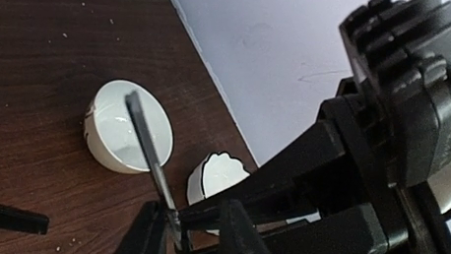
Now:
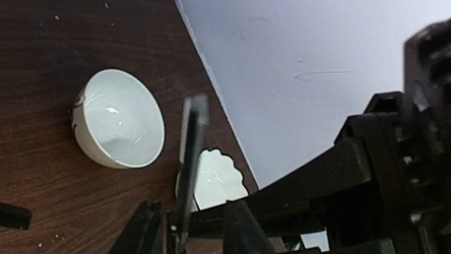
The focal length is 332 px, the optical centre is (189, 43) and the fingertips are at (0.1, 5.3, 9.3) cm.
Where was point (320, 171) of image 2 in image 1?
[299, 152]
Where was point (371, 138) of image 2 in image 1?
[341, 117]
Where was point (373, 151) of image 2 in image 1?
[343, 128]
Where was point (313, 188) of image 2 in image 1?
[294, 168]
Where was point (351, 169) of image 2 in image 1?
[326, 147]
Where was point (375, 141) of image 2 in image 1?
[345, 119]
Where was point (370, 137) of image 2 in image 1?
[340, 116]
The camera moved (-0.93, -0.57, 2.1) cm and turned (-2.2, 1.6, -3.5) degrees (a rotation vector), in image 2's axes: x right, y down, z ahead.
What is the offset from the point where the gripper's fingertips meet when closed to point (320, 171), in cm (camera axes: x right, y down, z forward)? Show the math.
Match in image 1: (299, 152)
Lens distortion: too large to triangulate
Depth by eye: about 10.8 cm
Right of the camera: about 4.7 cm
Down from the camera: about 4.7 cm
From the fingertips = (right, down, depth) - fingertips = (4.7, 4.7, 10.8) - (0.1, 5.3, 9.3) = (4.6, -0.6, 1.5) cm
Is that point where the fingertips would close? no
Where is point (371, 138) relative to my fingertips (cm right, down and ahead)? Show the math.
Match in image 1: (341, 117)
Lens distortion: too large to triangulate
Depth by eye: about 10.8 cm
Right of the camera: about 6.8 cm
Down from the camera: about 3.6 cm
From the fingertips = (right, down, depth) - fingertips = (6.8, 3.6, 10.8) - (0.1, 5.3, 9.3) = (6.7, -1.7, 1.5) cm
Is that point where the fingertips would close? no
